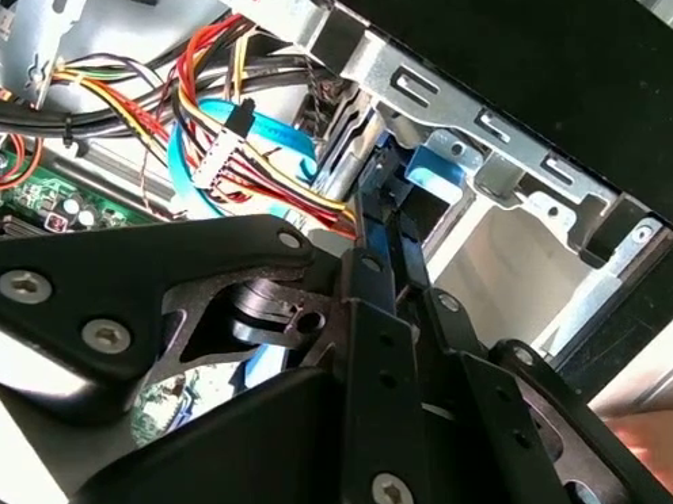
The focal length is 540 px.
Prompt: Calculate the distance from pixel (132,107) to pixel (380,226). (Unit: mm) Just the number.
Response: 139

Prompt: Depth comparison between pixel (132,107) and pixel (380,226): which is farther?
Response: pixel (132,107)

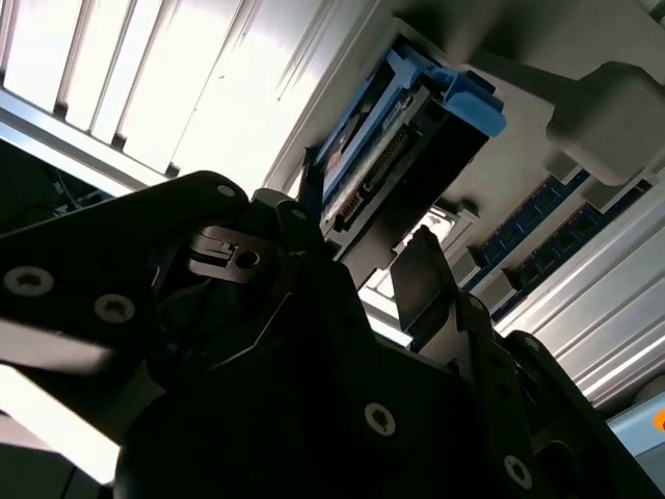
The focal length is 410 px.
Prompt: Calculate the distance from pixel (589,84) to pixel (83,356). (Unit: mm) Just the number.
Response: 150

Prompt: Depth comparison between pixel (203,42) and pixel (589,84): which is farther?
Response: pixel (203,42)

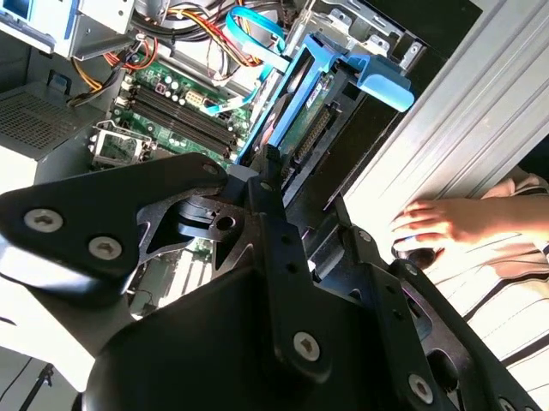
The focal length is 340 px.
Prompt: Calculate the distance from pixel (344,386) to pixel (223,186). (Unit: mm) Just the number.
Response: 69

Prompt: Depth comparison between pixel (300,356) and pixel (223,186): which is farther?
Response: pixel (223,186)

